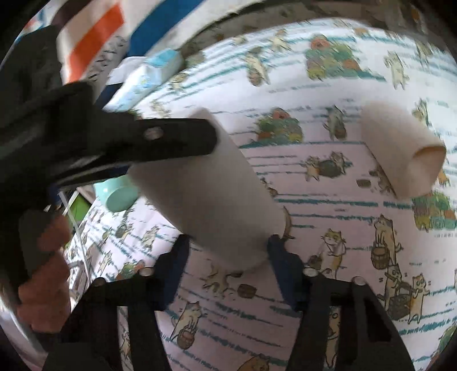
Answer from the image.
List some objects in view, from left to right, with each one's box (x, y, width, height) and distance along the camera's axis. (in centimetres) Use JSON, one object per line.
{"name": "mint green cup", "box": [94, 175, 45, 38], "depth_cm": 27.5}
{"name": "light blue tissue pack", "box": [104, 49, 80, 63], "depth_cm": 22.9}

